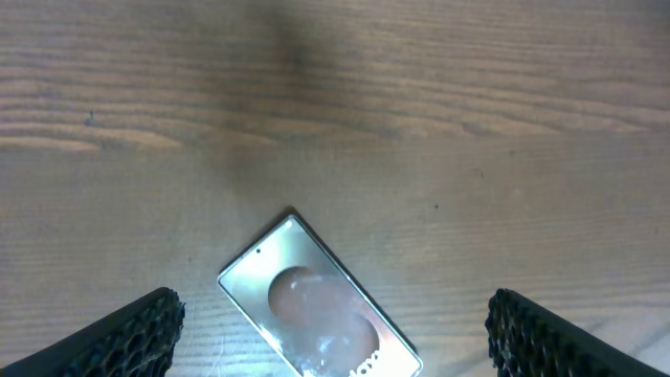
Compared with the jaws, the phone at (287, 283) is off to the left.
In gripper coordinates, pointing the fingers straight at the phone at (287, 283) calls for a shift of 1 in to the left and 4 in down.
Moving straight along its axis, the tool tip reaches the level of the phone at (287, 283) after 5 in.
